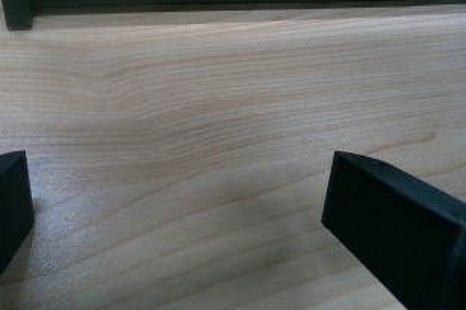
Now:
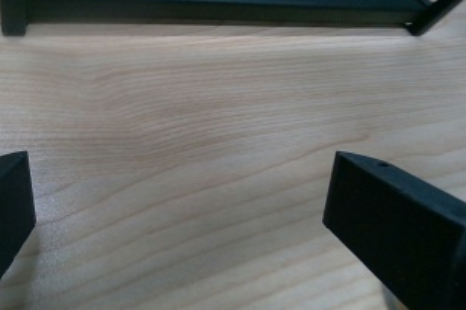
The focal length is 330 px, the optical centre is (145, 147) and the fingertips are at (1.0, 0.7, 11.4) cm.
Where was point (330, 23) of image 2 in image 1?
[385, 1]
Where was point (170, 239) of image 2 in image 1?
[183, 261]
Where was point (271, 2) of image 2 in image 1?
out of view
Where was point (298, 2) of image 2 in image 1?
out of view
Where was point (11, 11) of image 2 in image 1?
[14, 3]
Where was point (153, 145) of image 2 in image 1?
[170, 150]
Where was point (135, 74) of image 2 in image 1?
[152, 69]
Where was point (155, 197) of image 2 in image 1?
[169, 211]
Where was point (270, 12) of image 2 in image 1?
out of view
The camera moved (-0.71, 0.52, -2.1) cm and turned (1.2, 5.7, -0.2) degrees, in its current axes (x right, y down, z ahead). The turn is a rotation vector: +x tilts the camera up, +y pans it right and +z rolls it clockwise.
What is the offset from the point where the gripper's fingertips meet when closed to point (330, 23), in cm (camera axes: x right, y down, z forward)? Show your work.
Same point in image 1: (385, 1)
Lens distortion: small
Corrected for the turn = (385, 1) rotated by (-1.2, -5.7, 0.2) degrees = (337, 19)
Parallax in x = 337 - 330 = 7 px, too small to triangulate
Depth by eye ≈ 27.0 cm
Right of the camera ≈ 15.3 cm
Down from the camera ≈ -10.2 cm
From the fingertips = (right, down, depth) - fingertips = (15.3, -10.2, 27.0) - (1.0, 0.7, 11.4) = (14.3, -10.9, 15.6) cm
Would the fingertips close on that exact spot? no
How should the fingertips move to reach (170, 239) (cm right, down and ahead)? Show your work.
Same point in image 1: (183, 261)
Lens distortion: small
Corrected for the turn = (183, 261) rotated by (-1.2, -5.7, 0.2) degrees = (150, 268)
Parallax in y = 268 - 239 = 29 px
Pixels from centre = 268 - 147 = 121 px
Depth = (focal length * move down - pixels from centre * move ahead) / parallax = (330 * 0.52 - 121 * (-2.1)) / 29 = (171.6 - (-254.1)) / 29 = 425.7 / 29 = 14.7 cm
Right of the camera = (x - centre x) * depth / focal length = (170 - 145) * 14.7 / 330 = 1.1 cm
Down from the camera = (y - centre y) * depth / focal length = (239 - 147) * 14.7 / 330 = 4.1 cm
From the fingertips = (right, down, depth) - fingertips = (1.1, 4.1, 14.7) - (1.0, 0.7, 11.4) = (0.1, 3.4, 3.3) cm
Would the fingertips close on that exact spot? no
